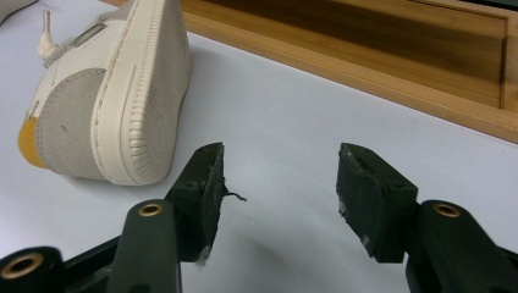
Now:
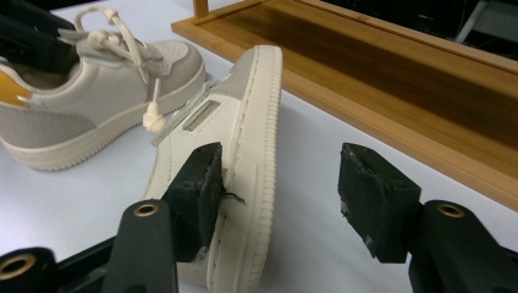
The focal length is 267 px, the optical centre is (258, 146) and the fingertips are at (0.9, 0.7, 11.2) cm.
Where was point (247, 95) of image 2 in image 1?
[131, 15]
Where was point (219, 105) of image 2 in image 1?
[106, 27]
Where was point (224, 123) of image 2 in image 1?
[108, 39]
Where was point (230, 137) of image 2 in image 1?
[112, 47]
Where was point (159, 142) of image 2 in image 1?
[50, 64]
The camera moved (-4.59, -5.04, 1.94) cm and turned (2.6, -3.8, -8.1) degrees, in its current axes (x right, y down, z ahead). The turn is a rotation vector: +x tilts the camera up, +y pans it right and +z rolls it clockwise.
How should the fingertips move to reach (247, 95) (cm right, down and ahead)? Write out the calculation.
Match in image 1: (131, 15)
Lens distortion: small
With the camera's turn undone = (131, 15) rotated by (-2.6, 3.8, 8.1) degrees = (172, 18)
Disparity in y = 18 − 95 = -77 px
Pixels from centre = 18 − 146 = -128 px
Depth = (focal length × move down − pixels from centre × move ahead) / disparity = (267 × (-5.04) − (-128) × 1.94) / (-77) = (-1345.68 − (-248.32)) / (-77) = -1097.36 / (-77) = 14.3 cm
Right of the camera = (x − centre x) × depth / focal length = (247 − 258) × 14.3 / 267 = -0.6 cm
Down from the camera = (y − centre y) × depth / focal length = (95 − 146) × 14.3 / 267 = -2.7 cm
From the fingertips = (right, down, depth) − fingertips = (-0.6, -2.7, 14.3) − (0.9, 0.7, 11.2) = (-1.5, -3.4, 3.1) cm
If I closed now, would that point be between the fingertips? no
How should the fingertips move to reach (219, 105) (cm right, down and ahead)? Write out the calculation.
Match in image 1: (106, 27)
Lens distortion: small
With the camera's turn undone = (106, 27) rotated by (-2.6, 3.8, 8.1) degrees = (148, 27)
Disparity in y = 27 − 105 = -78 px
Pixels from centre = 27 − 146 = -119 px
Depth = (focal length × move down − pixels from centre × move ahead) / disparity = (267 × (-5.04) − (-119) × 1.94) / (-78) = (-1345.68 − (-230.86)) / (-78) = -1114.82 / (-78) = 14.3 cm
Right of the camera = (x − centre x) × depth / focal length = (219 − 258) × 14.3 / 267 = -2.1 cm
Down from the camera = (y − centre y) × depth / focal length = (105 − 146) × 14.3 / 267 = -2.2 cm
From the fingertips = (right, down, depth) − fingertips = (-2.1, -2.2, 14.3) − (0.9, 0.7, 11.2) = (-3.0, -2.9, 3.1) cm
If I closed now, would that point be between the fingertips? no
